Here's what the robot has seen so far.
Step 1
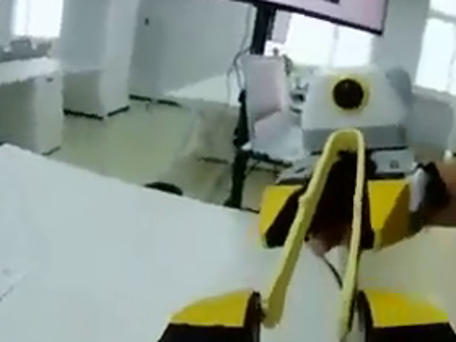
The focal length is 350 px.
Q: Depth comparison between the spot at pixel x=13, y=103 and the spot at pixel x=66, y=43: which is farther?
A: The spot at pixel x=66, y=43, it's more distant.
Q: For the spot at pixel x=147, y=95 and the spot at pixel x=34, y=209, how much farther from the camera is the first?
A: Something like 412 cm.
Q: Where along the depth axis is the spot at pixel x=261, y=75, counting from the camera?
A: About 99 cm.
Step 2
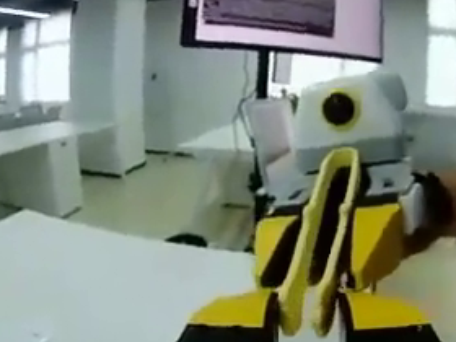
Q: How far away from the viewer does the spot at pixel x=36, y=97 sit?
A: Its depth is about 496 cm.
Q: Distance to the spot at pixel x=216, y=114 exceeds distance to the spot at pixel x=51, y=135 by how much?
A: Estimated 169 cm.
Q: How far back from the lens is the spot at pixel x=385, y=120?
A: 21 cm, roughly.
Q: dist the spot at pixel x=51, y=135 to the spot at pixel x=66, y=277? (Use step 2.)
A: Estimated: 267 cm.
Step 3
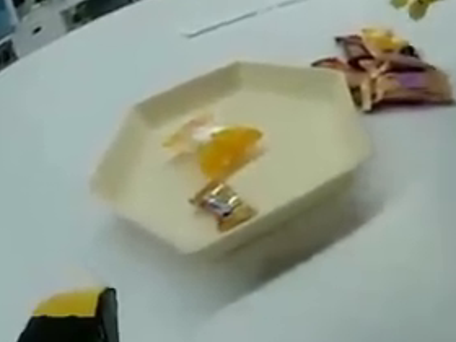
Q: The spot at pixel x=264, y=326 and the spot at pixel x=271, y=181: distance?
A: Best guess: 11 cm.
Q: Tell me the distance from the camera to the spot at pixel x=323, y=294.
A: Somewhere near 17 cm.
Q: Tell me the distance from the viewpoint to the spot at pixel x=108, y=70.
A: Looks like 54 cm.
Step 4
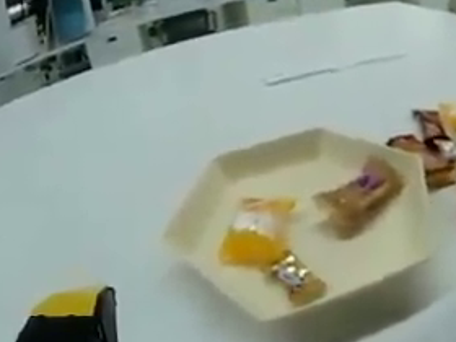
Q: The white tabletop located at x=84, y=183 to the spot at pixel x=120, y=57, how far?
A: 204 cm
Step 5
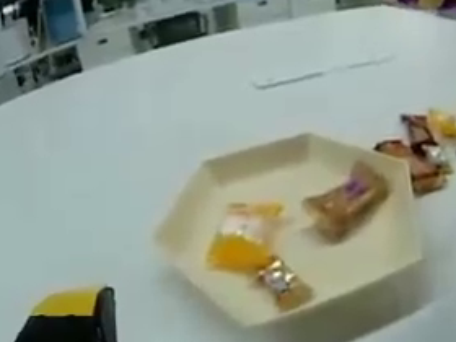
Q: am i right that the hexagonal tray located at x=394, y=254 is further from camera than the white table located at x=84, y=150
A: no
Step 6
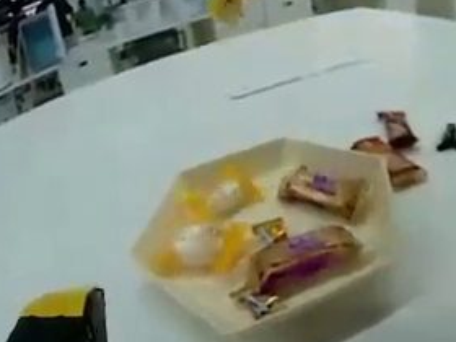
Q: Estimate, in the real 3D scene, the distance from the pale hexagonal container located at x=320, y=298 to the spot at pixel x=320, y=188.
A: Just about 11 cm.
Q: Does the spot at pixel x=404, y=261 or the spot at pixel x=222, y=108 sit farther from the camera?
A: Farther: the spot at pixel x=222, y=108
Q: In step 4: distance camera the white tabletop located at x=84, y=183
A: 44 cm from the camera.
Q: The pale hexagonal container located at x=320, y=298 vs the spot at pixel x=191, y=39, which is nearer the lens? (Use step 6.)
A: The pale hexagonal container located at x=320, y=298 is closer to the camera.
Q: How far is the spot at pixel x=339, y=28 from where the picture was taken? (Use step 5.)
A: Approximately 90 cm.
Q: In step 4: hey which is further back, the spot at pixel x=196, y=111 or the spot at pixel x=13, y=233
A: It's the spot at pixel x=196, y=111.
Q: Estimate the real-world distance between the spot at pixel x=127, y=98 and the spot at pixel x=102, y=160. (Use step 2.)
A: I get 87 cm.
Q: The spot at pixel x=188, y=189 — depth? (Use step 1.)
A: Estimated at 267 cm.
